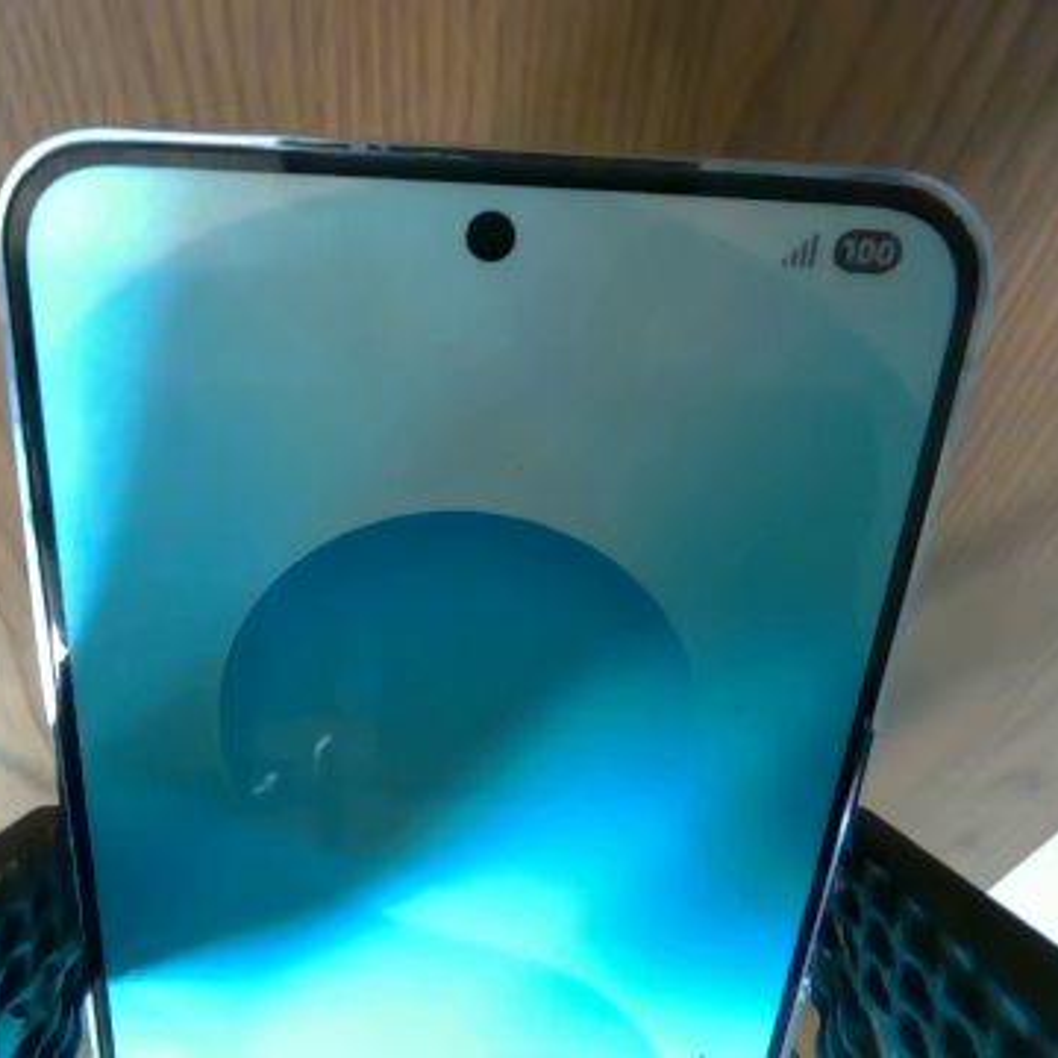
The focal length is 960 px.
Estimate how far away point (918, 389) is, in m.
0.071
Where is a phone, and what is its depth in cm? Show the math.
Pixel: (483, 415)
Edges: (33, 593), (906, 593)
Span in the image = 906 - 33 = 873 px
True span ~ 7.2 cm
Distance from the camera = focal length * true span / span in the image = 960 * 7.2 / 873 = 7.9 cm
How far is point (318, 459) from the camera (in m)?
0.075
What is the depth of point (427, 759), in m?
0.084
